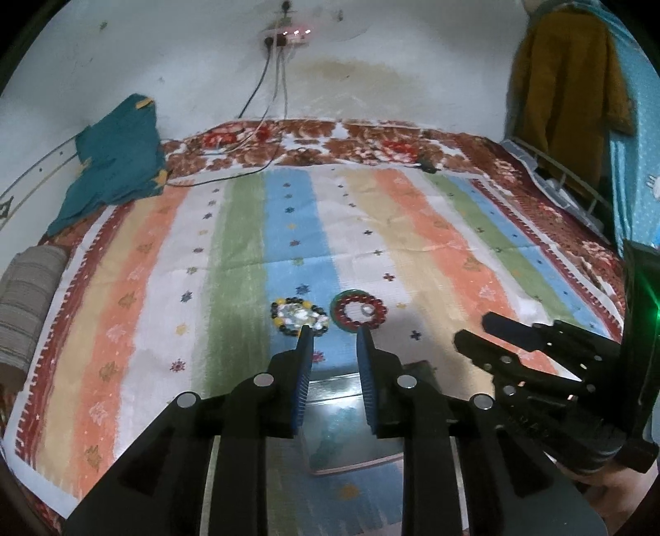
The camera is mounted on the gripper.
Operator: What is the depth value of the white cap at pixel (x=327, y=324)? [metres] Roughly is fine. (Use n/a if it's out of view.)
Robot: n/a
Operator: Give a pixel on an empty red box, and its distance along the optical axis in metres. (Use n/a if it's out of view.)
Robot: n/a
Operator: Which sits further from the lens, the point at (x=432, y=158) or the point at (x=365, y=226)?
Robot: point at (x=432, y=158)
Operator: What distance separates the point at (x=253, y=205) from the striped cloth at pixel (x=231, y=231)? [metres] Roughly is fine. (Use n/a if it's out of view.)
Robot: 0.10
